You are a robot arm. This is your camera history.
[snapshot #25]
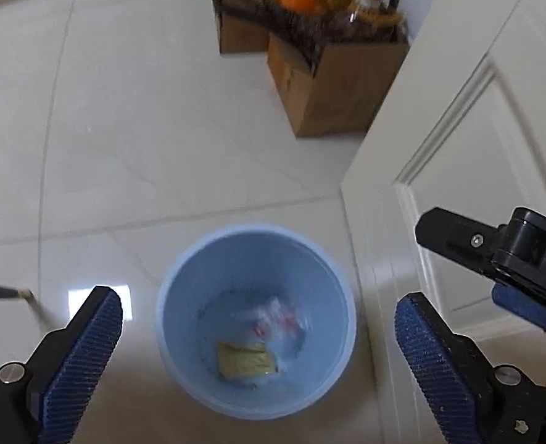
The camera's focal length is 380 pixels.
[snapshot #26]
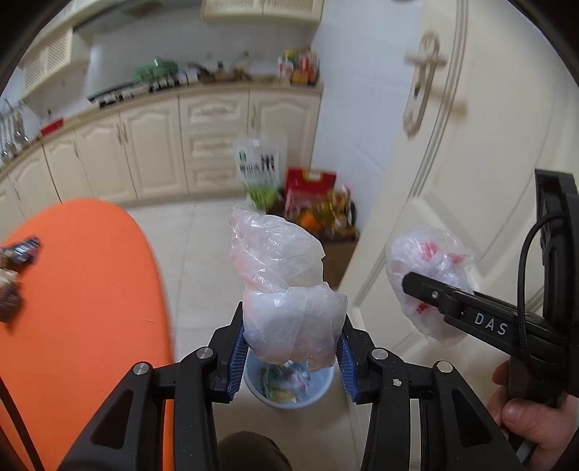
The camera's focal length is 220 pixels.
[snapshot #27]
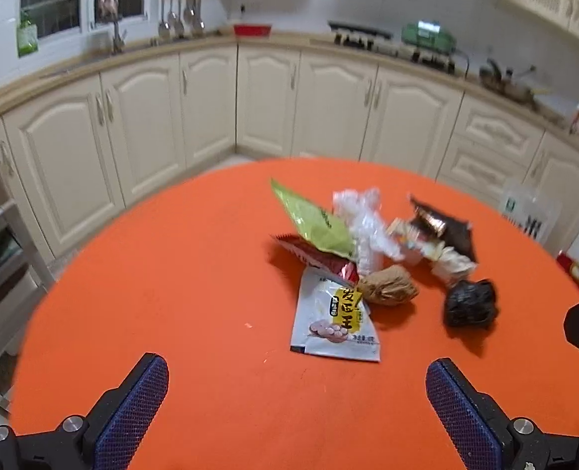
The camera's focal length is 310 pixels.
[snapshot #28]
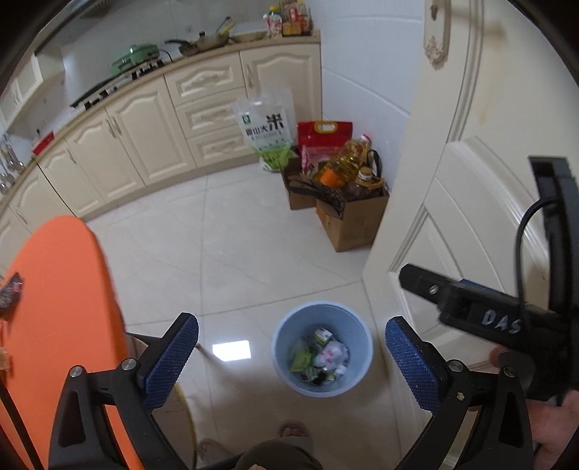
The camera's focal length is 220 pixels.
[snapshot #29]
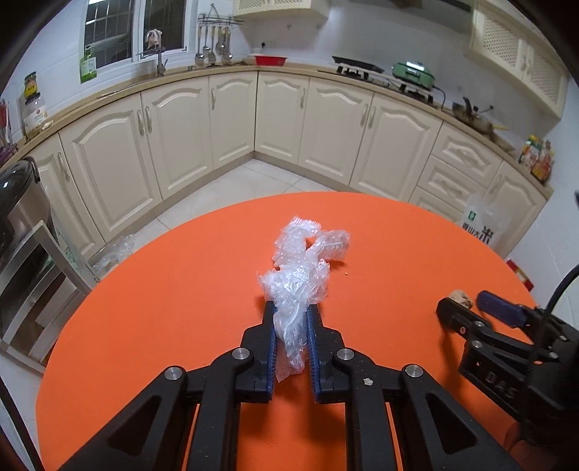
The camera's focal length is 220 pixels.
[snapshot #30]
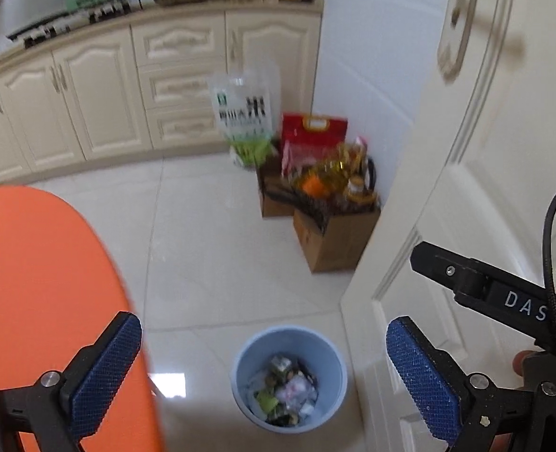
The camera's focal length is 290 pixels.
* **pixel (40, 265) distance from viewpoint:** 0.24 metres.
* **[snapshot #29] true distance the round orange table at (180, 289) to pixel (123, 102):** 1.09 metres.
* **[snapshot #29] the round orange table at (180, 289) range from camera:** 0.18 metres.
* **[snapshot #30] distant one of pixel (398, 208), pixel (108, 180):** Pixel (108, 180).
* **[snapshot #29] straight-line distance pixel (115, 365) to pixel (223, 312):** 0.10 metres.
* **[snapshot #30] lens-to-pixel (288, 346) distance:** 0.78 metres.
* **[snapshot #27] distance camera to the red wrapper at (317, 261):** 0.30 metres.
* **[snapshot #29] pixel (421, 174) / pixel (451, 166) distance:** 0.17 metres.
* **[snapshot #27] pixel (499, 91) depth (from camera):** 1.26 metres.
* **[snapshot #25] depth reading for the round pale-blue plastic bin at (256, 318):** 0.73 metres.
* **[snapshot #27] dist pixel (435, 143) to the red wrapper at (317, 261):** 1.44 metres.
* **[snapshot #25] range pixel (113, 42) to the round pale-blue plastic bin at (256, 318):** 0.89 metres.
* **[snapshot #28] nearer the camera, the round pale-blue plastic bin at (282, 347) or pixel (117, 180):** The round pale-blue plastic bin at (282, 347).
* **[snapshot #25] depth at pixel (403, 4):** 0.69 metres.
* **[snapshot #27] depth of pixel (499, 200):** 1.36 metres.
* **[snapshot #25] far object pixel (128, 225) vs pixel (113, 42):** Pixel (113, 42).
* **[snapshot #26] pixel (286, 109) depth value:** 1.25 metres.
